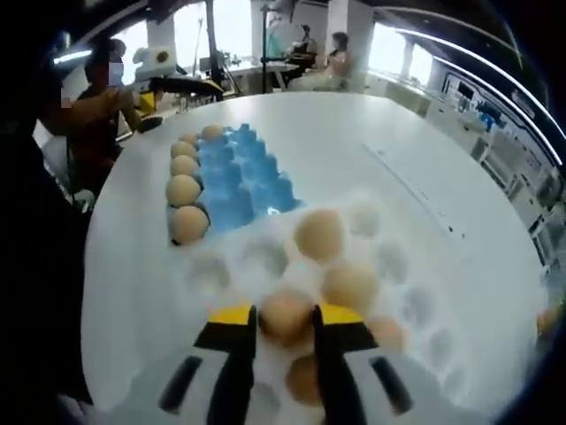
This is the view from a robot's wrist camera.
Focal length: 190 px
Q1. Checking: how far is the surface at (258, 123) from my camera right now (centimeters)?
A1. approximately 38.3 centimeters

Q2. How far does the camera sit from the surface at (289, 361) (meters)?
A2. approximately 0.098 meters

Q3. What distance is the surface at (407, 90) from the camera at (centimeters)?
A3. approximately 192.8 centimeters

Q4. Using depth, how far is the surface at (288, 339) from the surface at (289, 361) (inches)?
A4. approximately 0.7 inches

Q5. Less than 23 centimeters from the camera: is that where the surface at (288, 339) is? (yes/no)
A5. yes

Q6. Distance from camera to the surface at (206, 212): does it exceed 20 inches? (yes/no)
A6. no

